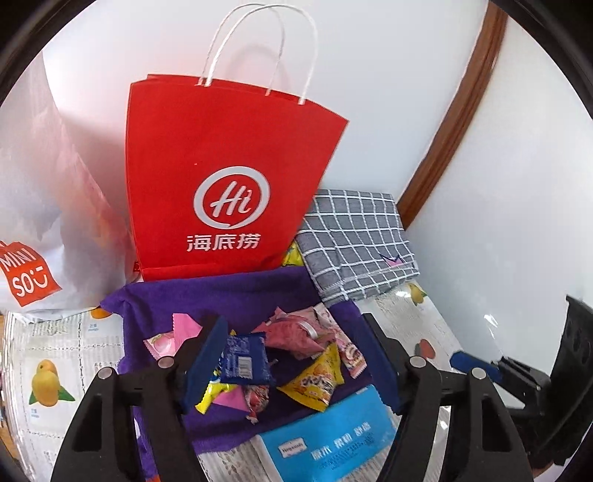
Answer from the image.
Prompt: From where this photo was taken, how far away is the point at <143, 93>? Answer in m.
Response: roughly 0.111 m

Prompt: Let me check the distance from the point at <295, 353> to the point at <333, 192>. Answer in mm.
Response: roughly 335 mm

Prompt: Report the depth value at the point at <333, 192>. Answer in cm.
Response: roughly 46.7 cm

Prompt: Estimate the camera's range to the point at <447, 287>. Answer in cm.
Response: roughly 58.3 cm

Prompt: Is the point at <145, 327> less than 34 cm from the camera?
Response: yes

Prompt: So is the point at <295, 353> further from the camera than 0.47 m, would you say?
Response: no

